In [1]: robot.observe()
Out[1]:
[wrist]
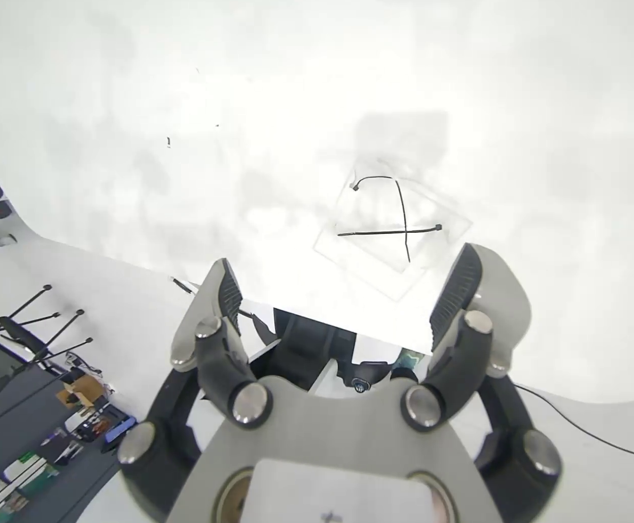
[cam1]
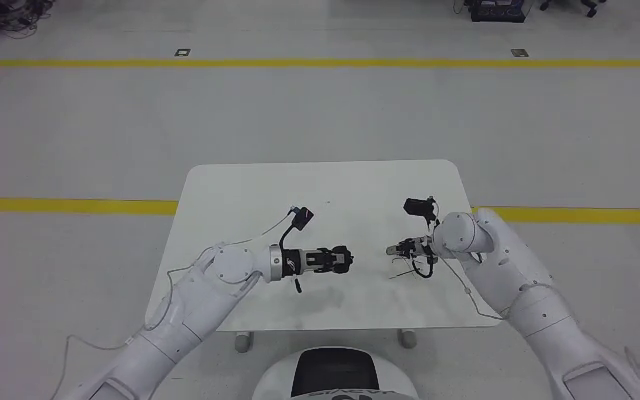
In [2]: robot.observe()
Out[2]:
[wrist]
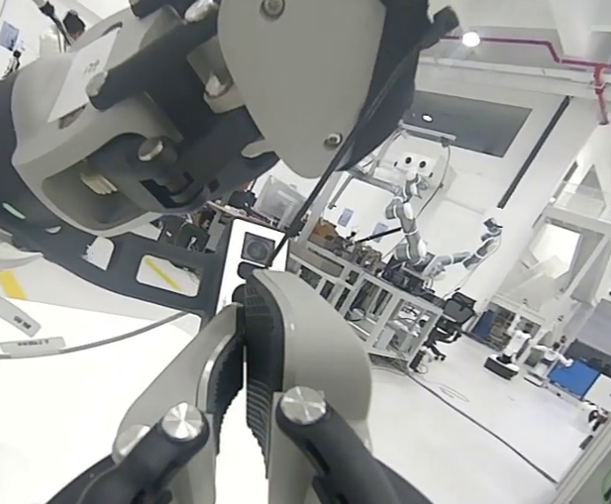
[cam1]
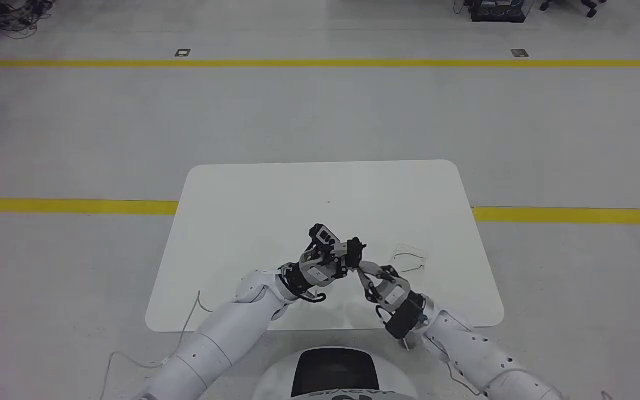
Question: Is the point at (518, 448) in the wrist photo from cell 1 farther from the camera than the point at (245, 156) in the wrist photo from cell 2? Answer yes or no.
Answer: no

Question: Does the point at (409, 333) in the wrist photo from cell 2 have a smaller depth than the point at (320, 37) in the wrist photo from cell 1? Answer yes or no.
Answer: no

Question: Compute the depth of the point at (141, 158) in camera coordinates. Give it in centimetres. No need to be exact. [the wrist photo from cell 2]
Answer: 12 cm

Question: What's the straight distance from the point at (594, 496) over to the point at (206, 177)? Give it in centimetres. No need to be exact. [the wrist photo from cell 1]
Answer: 233 cm

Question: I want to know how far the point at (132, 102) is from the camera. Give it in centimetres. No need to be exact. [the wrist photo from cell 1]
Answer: 26 cm

